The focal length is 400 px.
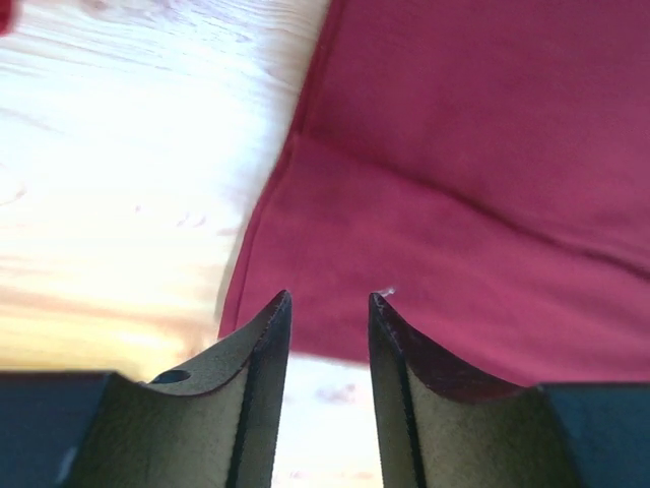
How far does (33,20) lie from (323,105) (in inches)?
3.78

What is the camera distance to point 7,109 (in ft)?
0.46

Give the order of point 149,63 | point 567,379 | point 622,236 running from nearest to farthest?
point 149,63 < point 622,236 < point 567,379

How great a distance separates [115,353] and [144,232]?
8.7 centimetres

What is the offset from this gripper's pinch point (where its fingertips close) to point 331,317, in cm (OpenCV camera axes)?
(0.1, 1.6, 5.8)

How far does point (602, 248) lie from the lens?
0.617 feet

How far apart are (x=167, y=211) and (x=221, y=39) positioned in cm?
7.3

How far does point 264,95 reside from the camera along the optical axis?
0.14m

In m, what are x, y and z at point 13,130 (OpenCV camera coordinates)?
(-0.117, -0.043, 0.144)

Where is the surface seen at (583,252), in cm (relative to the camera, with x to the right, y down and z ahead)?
(12.1, 0.3, 18.9)

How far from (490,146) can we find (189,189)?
122 mm

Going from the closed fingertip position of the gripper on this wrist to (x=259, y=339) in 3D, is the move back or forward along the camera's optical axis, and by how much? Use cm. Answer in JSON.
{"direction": "back", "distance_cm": 5.2}

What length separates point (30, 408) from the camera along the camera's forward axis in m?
0.03

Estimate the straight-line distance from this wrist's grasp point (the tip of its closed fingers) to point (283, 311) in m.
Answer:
0.03

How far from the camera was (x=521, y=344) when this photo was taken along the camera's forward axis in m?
0.23

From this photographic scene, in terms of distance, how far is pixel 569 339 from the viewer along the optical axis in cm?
22.7

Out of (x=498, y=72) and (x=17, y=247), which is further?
(x=17, y=247)

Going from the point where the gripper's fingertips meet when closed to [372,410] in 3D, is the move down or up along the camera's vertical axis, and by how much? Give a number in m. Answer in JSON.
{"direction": "down", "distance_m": 0.087}

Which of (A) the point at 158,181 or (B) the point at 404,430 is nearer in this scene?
(B) the point at 404,430

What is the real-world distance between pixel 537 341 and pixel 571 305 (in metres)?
0.03

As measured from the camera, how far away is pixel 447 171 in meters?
0.16

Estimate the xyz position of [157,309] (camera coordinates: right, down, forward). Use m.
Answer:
(-0.088, 0.032, 0.199)

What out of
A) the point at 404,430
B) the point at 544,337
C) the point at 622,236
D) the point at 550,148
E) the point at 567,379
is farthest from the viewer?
the point at 567,379

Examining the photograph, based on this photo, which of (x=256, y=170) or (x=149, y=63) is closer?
(x=149, y=63)

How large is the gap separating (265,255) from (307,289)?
1.10 inches

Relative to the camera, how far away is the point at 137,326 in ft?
0.67

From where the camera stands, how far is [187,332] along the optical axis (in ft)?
0.69
